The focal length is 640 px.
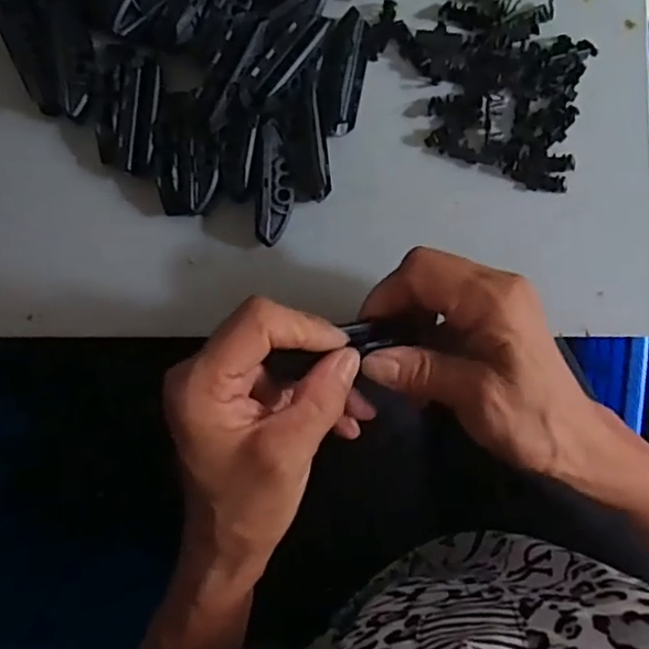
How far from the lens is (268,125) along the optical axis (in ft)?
1.171

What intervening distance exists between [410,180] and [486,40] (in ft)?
0.294

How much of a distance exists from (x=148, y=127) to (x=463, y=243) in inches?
7.64

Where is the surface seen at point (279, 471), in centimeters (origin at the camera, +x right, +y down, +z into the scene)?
(-1.7, 5.7, 25.9)

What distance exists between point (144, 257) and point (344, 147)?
0.137m

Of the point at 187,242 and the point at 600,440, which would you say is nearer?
the point at 600,440

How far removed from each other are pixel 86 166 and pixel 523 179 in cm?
26.3

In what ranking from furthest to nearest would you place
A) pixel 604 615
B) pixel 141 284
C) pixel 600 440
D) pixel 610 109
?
pixel 141 284, pixel 610 109, pixel 600 440, pixel 604 615

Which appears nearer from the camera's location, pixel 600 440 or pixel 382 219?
pixel 600 440

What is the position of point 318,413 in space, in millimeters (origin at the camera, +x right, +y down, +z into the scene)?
(-2, 35, 265)

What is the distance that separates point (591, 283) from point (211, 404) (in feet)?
0.722

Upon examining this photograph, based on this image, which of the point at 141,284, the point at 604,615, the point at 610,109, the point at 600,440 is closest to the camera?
the point at 604,615

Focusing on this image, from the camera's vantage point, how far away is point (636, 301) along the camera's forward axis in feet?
1.135

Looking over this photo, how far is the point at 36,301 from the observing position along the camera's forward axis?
1.332ft

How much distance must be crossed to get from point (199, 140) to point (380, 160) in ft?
0.343

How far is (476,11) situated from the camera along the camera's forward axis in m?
0.351

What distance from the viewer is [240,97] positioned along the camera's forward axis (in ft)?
1.128

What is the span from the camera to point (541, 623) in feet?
0.855

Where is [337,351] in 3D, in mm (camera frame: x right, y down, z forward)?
(6, 11, 279)

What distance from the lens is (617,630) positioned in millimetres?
243

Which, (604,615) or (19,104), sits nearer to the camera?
(604,615)

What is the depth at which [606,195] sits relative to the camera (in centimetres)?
34.5

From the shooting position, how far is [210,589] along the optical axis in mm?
284
